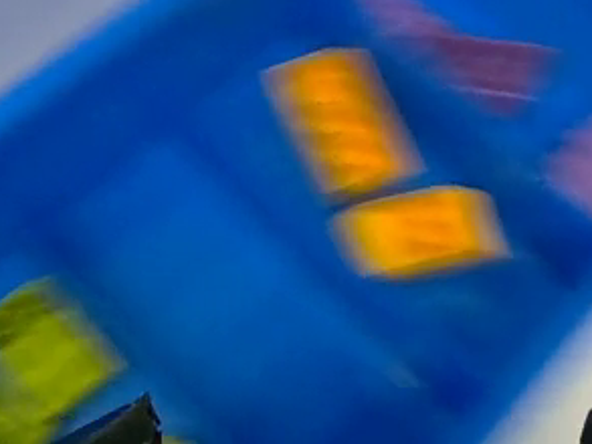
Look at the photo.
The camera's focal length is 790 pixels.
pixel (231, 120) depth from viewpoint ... 377 mm
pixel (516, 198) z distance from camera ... 333 mm
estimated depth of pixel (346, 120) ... 357 mm
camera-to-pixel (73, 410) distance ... 312 mm
